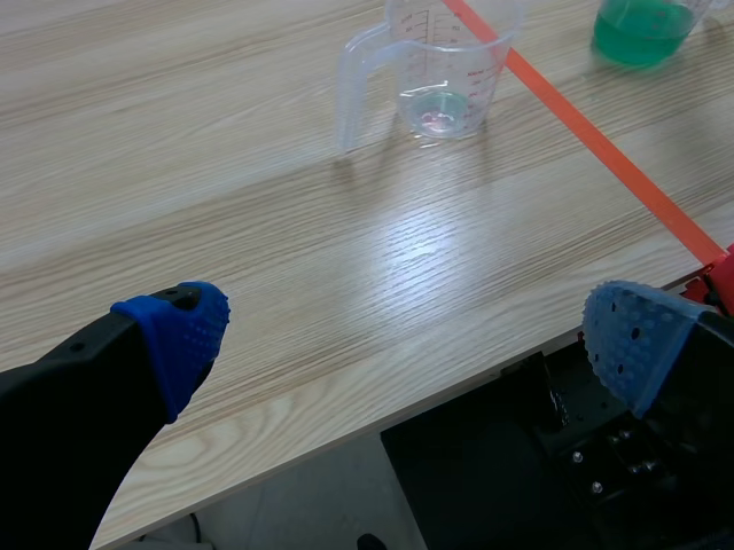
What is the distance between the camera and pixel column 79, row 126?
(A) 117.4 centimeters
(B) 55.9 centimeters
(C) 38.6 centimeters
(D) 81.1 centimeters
(C)
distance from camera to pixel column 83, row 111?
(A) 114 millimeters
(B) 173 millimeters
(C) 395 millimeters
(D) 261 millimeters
(C)
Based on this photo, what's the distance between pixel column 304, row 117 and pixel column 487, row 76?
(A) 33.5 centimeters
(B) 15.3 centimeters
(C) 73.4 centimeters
(B)
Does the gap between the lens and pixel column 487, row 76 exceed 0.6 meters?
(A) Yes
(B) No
(B)
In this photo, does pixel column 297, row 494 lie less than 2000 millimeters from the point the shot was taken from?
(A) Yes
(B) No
(A)
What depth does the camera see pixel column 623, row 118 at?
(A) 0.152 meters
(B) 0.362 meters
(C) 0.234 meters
(B)
